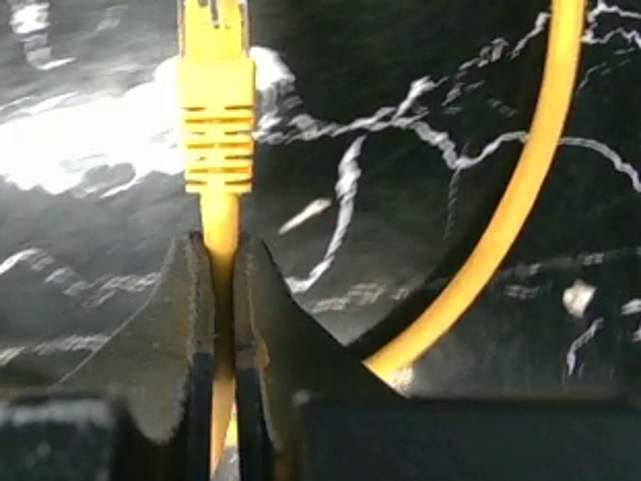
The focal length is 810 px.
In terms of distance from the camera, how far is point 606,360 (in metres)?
0.20

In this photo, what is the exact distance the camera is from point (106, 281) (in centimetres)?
19.6

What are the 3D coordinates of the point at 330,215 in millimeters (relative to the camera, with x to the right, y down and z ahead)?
(2, -6, 189)

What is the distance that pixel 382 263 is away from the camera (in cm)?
19.2

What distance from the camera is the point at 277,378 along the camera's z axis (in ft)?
0.28

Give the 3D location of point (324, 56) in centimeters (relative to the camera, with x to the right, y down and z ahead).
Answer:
(0.1, -4.1, 17.7)

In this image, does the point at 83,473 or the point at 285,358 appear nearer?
the point at 83,473

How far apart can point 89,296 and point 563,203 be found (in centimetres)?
11.3

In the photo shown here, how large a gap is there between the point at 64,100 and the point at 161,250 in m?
0.04

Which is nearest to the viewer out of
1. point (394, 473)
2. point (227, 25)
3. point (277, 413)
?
point (394, 473)

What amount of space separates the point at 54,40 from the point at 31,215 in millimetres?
43

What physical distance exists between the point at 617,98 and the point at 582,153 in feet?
0.05

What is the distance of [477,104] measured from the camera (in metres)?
0.18

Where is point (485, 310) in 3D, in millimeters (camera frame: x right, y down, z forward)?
(38, 16, 195)

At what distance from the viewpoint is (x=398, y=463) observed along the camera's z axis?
39 millimetres

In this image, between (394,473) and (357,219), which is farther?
(357,219)

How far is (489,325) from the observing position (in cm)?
19.6

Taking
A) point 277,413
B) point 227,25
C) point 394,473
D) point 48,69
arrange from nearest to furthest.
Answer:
1. point 394,473
2. point 277,413
3. point 227,25
4. point 48,69

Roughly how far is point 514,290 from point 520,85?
47mm

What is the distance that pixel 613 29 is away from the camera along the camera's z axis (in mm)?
173

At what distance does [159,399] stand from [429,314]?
4.55 inches

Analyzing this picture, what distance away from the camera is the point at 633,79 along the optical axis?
0.18 metres
